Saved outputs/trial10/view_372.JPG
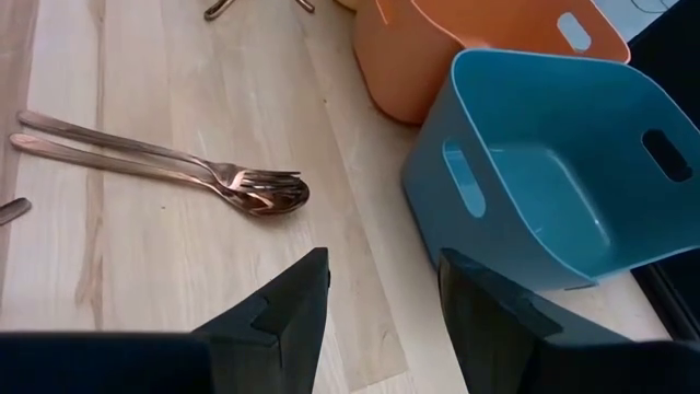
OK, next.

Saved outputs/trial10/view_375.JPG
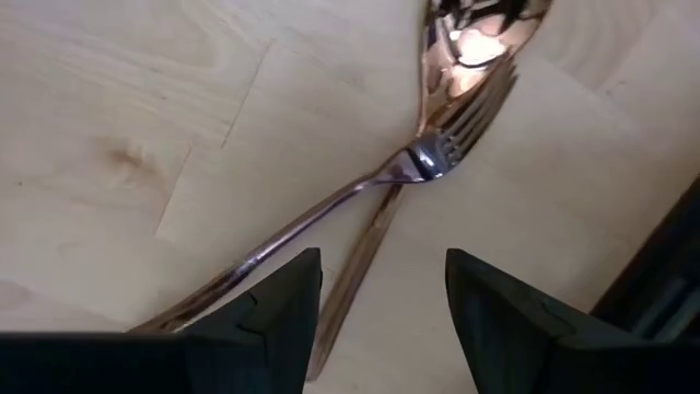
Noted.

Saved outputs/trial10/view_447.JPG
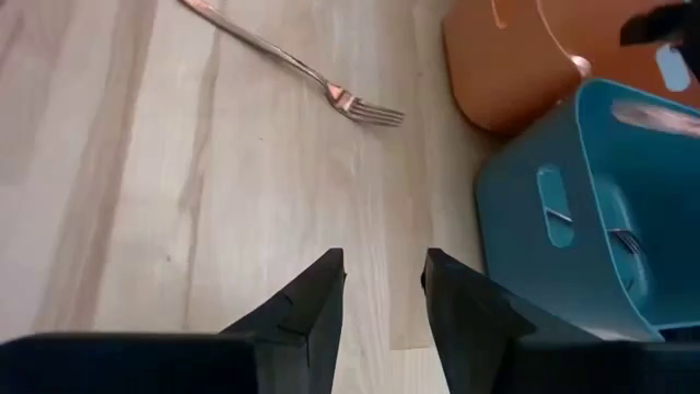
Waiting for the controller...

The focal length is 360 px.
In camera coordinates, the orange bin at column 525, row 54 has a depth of 10.9 in.
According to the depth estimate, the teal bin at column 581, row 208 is 8.8 in from the camera.
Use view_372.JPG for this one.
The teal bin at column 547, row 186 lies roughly 14.2 in from the fingertips.
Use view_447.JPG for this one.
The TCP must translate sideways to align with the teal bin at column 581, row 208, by 5.3 in to the right.
